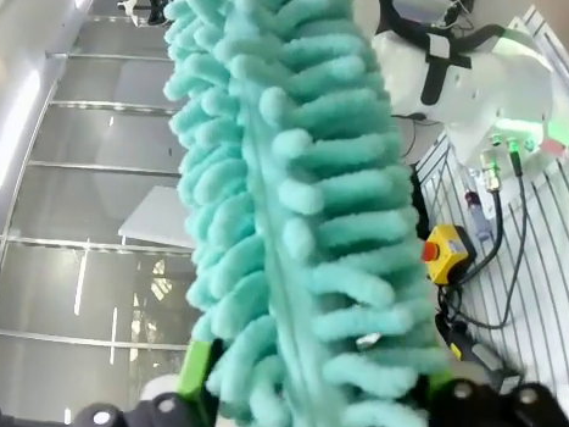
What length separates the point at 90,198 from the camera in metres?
2.750

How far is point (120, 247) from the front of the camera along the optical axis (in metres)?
2.663

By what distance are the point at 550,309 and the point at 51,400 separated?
253.5 cm

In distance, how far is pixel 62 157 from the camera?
2.810 metres

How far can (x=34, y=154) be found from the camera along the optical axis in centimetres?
274.8

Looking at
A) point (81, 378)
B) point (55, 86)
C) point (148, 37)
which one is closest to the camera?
point (81, 378)

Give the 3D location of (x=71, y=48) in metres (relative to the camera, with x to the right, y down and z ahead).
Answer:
(-1.815, -1.401, 3.236)

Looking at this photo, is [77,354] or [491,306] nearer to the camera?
[491,306]

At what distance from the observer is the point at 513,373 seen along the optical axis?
545 mm

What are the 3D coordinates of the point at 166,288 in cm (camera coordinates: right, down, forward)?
(-73.8, 46.7, 263.7)

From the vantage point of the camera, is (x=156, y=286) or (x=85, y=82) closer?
(x=156, y=286)

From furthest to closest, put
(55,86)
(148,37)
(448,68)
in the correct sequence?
(148,37) > (55,86) > (448,68)

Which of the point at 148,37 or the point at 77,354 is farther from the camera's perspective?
the point at 148,37

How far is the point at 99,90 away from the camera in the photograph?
10.326 ft

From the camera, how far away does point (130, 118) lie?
3136 millimetres

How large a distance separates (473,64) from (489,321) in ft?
1.304

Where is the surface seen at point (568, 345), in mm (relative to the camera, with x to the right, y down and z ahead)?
(368, 172, 466)

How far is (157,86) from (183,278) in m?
1.623

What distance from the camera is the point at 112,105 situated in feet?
10.183

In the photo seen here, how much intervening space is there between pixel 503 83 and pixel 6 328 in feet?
8.951

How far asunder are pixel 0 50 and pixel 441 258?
2.829 meters

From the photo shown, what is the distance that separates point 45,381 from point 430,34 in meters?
2.592

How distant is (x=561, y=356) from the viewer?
476 millimetres
